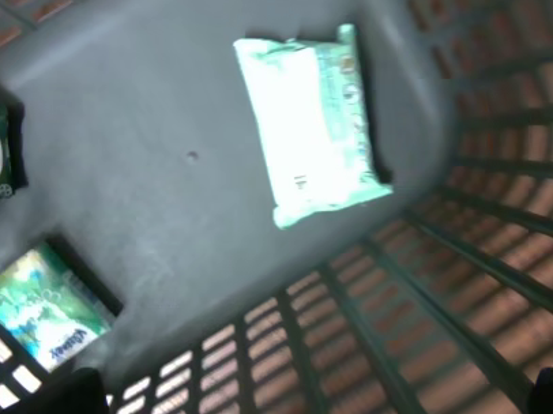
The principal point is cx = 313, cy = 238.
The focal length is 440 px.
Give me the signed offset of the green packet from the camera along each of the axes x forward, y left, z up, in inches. [11.5, 7.0, -1.9]
